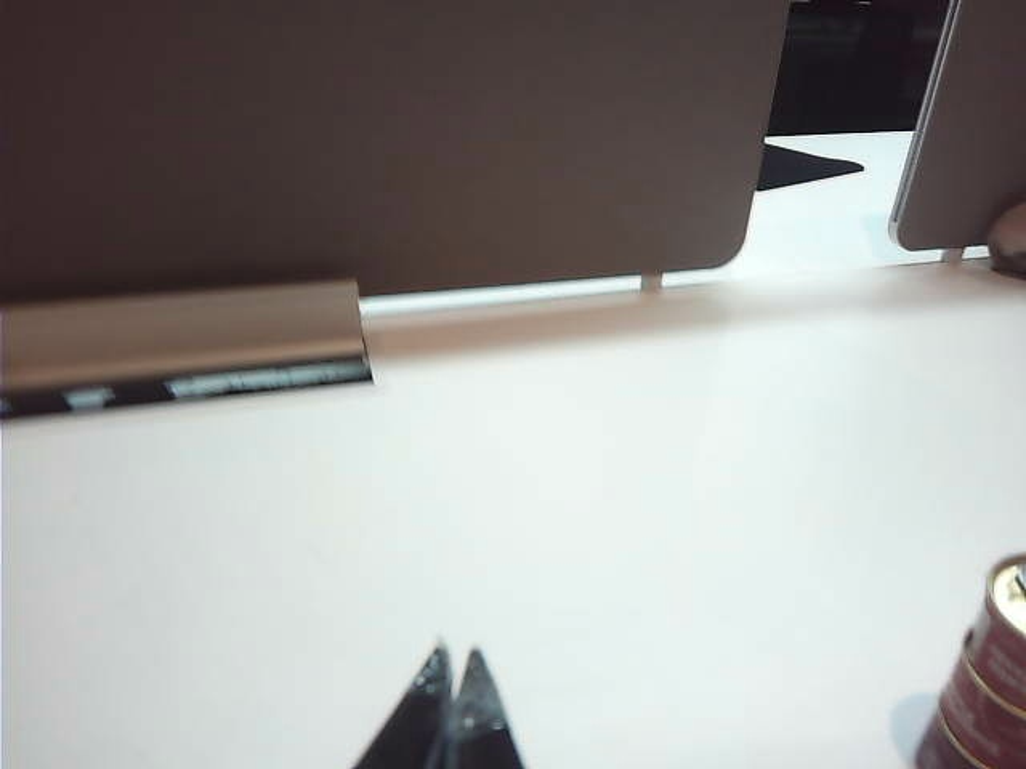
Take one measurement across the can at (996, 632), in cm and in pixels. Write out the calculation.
Real size: about 4.6 cm
Opposite edges: (996, 567), (996, 692)
Apparent size = 692 - 567 = 125 px
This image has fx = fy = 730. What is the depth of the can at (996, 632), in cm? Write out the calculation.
Distance = focal length * real size / apparent size = 730 * 4.6 / 125 = 26.9 cm
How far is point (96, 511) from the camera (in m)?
0.456
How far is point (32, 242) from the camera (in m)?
0.587
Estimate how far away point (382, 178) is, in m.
0.642
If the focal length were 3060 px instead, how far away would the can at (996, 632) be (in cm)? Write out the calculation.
Distance = focal length * real size / apparent size = 3060 * 4.6 / 125 = 112.6 cm
